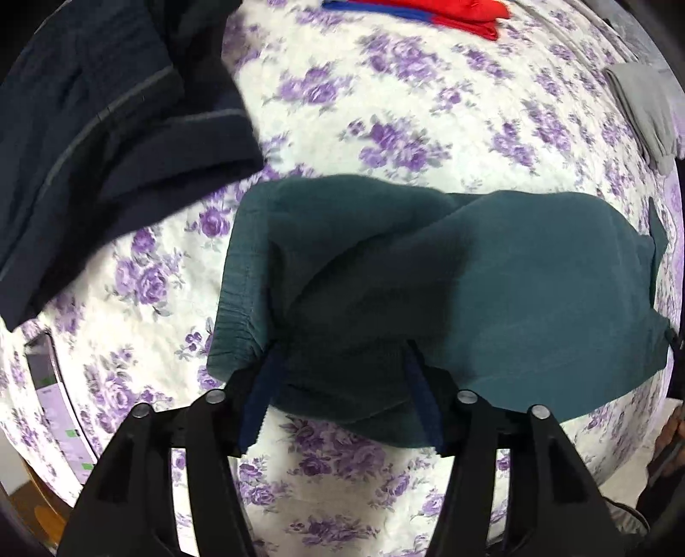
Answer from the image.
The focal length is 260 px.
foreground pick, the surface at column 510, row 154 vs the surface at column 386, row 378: The surface at column 386, row 378.
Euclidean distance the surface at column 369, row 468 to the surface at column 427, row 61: 30.7 cm.
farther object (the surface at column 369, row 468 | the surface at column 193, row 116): The surface at column 369, row 468.
